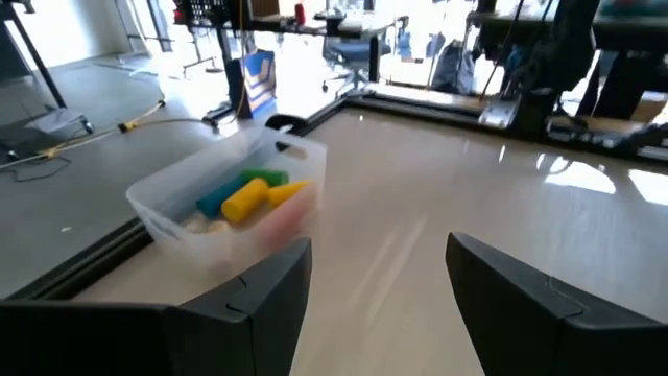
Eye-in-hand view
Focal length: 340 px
Would the spot at column 108, row 20 be farther from the viewpoint than the spot at column 314, row 268?
Answer: Yes.
How far away does the spot at column 20, row 63 sit from the point where this was shot in millimetres?
Answer: The camera is 3297 mm from the spot at column 20, row 63.
Which one is more distant from the lens: the spot at column 111, row 289 or the spot at column 55, row 213?
Answer: That would be the spot at column 55, row 213.
please estimate depth for the spot at column 434, row 161
Measure in millimetres.
Answer: I'd estimate 539 mm.
depth of the spot at column 365, row 265
Measure in millimetres.
Answer: Roughly 365 mm from the viewpoint.
